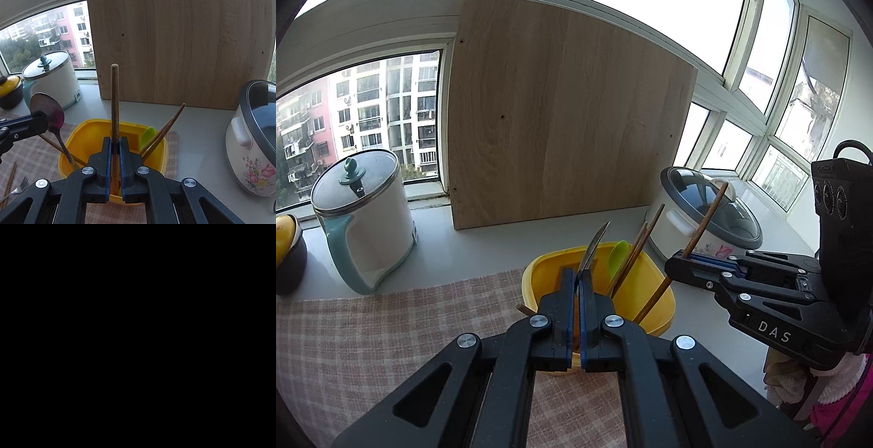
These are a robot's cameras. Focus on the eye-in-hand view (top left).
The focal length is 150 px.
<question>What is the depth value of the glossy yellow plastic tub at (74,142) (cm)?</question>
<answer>21.9 centimeters</answer>
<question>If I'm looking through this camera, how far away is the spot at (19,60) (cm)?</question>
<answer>56.6 centimeters</answer>
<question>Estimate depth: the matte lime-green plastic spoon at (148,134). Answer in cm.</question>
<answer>22.3 centimeters</answer>
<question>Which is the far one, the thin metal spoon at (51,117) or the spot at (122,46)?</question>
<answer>The spot at (122,46)</answer>
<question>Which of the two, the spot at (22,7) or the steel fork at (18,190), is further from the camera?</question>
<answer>The spot at (22,7)</answer>
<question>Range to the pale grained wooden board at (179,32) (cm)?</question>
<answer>32.6 centimeters</answer>
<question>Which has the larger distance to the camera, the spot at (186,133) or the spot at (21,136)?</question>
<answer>The spot at (186,133)</answer>
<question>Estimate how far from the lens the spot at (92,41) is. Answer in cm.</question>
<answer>36.8 centimeters</answer>
